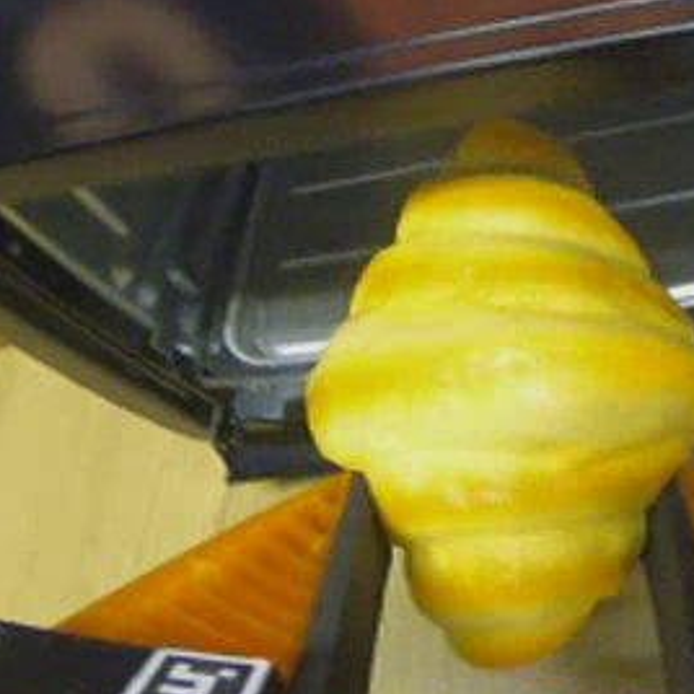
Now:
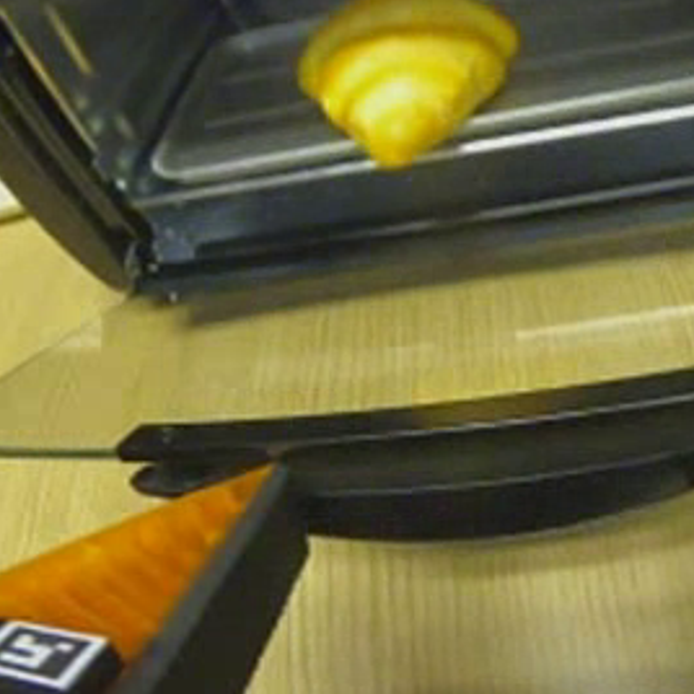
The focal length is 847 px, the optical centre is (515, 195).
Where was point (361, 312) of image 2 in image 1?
hidden
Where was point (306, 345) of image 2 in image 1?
hidden
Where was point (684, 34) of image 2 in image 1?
out of view
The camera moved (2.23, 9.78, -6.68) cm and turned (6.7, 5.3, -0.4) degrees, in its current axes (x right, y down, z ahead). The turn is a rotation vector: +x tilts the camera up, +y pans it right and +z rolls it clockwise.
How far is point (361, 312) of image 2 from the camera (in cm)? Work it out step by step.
Match in image 1: hidden, so can't triangulate
Depth ≈ 33.6 cm
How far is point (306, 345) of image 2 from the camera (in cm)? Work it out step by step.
Match in image 1: hidden, so can't triangulate
Depth ≈ 32.6 cm
